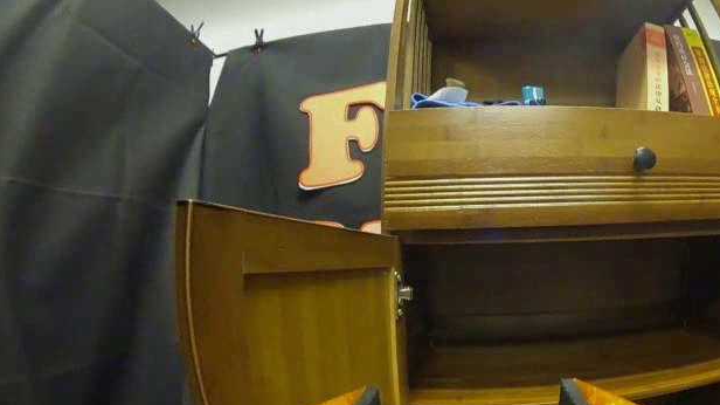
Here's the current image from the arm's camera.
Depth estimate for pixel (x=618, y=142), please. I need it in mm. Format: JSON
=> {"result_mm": 329}
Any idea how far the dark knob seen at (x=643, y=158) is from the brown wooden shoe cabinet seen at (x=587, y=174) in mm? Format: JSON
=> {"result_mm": 67}
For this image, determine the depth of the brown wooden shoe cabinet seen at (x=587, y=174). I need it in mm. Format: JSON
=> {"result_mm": 335}
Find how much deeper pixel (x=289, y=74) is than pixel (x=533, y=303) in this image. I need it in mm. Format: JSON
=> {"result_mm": 493}
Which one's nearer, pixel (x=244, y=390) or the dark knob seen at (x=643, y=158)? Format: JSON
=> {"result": "pixel (x=244, y=390)"}
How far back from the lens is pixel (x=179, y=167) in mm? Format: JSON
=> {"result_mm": 975}
